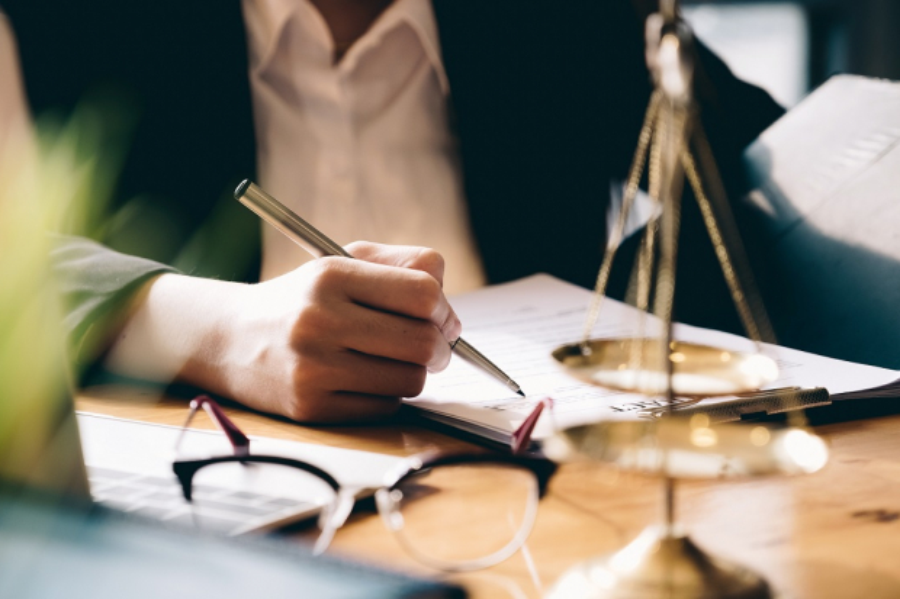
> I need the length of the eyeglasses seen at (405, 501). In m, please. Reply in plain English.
I'd guess 0.129 m.
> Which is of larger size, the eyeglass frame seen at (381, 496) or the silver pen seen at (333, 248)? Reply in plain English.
The silver pen is bigger.
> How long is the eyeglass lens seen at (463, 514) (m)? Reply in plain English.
0.052 m, roughly.
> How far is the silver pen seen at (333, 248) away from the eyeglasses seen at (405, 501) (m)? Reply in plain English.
Around 0.163 m.
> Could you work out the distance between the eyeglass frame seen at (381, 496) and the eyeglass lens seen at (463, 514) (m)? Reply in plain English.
I get 0.037 m.
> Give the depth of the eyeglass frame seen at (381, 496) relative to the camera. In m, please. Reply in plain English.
Maybe 0.449 m.
